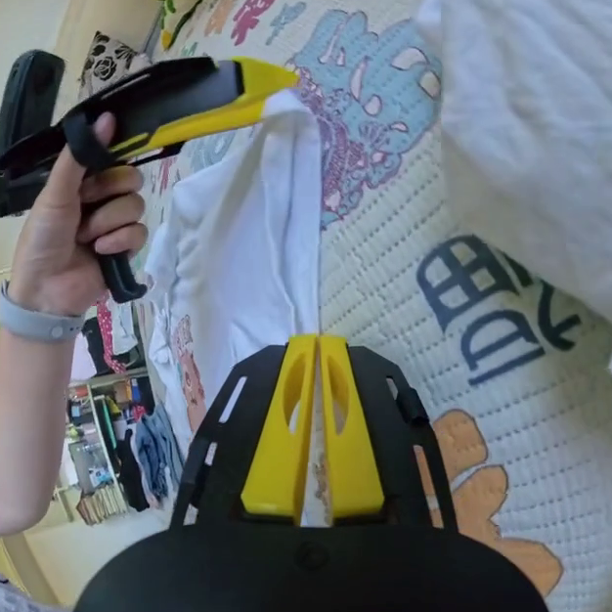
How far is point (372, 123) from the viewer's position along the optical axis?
0.158 metres

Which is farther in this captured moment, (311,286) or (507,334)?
(311,286)

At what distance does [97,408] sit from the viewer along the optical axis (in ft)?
7.525

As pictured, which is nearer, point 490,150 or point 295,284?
point 490,150

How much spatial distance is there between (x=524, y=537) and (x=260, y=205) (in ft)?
1.078

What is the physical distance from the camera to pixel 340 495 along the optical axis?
0.180 ft

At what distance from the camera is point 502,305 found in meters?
0.113

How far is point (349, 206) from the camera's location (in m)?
0.178

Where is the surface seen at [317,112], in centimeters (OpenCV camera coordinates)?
(0.7, -15.6, 19.4)

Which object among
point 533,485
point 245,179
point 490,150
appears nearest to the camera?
point 490,150

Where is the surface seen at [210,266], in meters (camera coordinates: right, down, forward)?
(-0.128, -0.055, 0.359)

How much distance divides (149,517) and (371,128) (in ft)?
12.630

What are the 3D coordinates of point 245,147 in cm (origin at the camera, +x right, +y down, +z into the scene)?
(-6.6, -17.4, 27.4)

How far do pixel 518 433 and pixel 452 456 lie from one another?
0.042 meters

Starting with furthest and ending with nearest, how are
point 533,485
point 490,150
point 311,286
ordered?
point 311,286 > point 533,485 > point 490,150

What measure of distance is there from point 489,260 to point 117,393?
333.4 cm

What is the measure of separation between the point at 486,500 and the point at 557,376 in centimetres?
8.3

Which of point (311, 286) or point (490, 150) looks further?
point (311, 286)

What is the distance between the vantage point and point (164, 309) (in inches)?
24.00

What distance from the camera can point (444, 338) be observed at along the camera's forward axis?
13.6cm

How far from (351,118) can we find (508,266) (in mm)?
142

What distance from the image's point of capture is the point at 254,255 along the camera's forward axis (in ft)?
0.887

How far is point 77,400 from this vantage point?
2.236 meters
